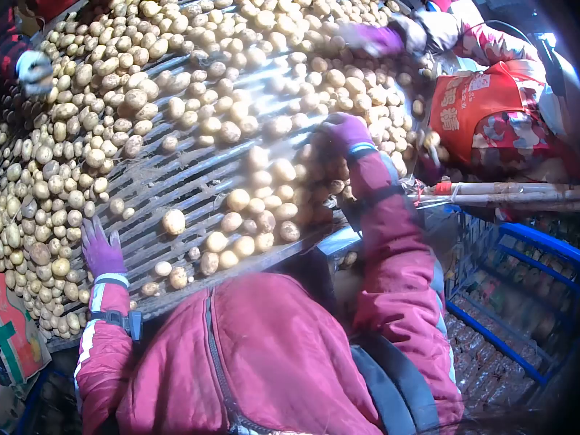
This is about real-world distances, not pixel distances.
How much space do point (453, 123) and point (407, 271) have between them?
492 millimetres

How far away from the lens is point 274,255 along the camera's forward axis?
49.2cm

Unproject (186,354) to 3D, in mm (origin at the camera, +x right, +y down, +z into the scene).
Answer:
(-103, 142, 180)

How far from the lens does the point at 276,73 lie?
1.447 feet

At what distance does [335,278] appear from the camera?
1.971ft

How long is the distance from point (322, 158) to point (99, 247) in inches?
21.79

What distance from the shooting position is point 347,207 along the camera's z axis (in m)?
0.420

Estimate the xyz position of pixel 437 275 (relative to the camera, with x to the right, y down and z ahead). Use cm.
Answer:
(22.2, 8.4, 27.3)

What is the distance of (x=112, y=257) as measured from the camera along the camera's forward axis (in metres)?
0.374

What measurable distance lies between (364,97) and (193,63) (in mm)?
412

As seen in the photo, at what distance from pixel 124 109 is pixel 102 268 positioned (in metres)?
0.357

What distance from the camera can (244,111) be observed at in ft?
1.425

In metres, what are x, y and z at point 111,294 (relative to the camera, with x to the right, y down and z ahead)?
(-0.356, 0.157, 0.323)

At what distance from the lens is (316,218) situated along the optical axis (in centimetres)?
53.2

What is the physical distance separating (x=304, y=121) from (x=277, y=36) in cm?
23.3

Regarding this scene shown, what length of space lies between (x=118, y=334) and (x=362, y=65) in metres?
0.854

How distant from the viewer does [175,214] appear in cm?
42.3

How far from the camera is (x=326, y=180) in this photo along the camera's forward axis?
1.724 feet
